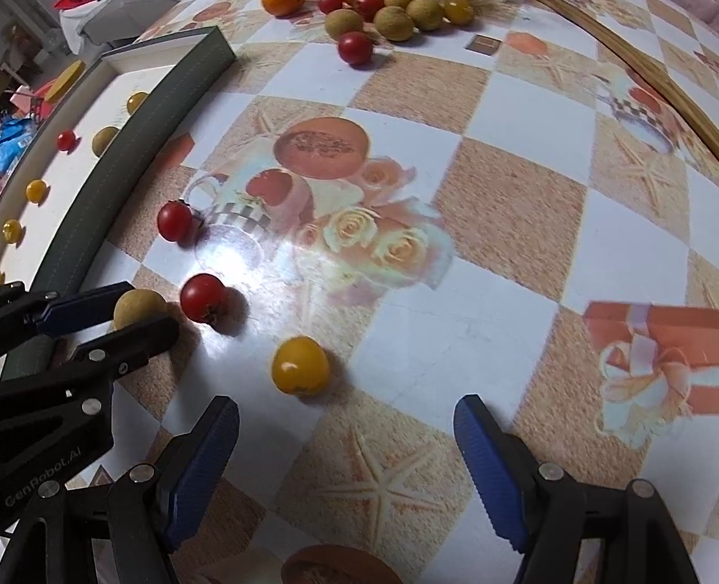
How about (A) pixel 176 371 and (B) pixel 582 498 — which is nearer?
(B) pixel 582 498

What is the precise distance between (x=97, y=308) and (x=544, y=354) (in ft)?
0.657

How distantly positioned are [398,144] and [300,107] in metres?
0.068

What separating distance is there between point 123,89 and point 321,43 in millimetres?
213

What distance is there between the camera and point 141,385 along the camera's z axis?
14.8 cm

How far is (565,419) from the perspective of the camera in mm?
111

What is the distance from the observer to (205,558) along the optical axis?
4.46 inches

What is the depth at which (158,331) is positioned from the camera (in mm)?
138

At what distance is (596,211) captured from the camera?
0.439 feet

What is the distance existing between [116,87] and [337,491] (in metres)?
0.406

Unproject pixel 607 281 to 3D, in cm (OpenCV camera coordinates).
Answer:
(10.6, -0.6, 12.4)

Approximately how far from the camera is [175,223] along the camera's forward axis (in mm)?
157

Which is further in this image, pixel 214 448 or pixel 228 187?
pixel 228 187

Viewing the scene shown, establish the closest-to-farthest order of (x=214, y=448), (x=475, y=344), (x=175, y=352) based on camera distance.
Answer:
(x=214, y=448) → (x=475, y=344) → (x=175, y=352)

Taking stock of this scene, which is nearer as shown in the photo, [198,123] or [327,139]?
[327,139]

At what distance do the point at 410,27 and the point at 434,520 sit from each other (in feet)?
0.862

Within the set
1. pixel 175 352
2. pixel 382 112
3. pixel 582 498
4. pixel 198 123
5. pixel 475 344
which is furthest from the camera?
pixel 198 123

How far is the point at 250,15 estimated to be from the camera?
25.1 centimetres

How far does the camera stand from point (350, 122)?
173 millimetres

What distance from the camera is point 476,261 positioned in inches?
5.39

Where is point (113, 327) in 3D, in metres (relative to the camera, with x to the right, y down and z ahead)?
(-0.138, 0.018, 0.163)

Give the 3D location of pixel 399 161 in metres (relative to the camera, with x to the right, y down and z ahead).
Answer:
(0.019, -0.062, 0.159)

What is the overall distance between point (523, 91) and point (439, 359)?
0.520 feet
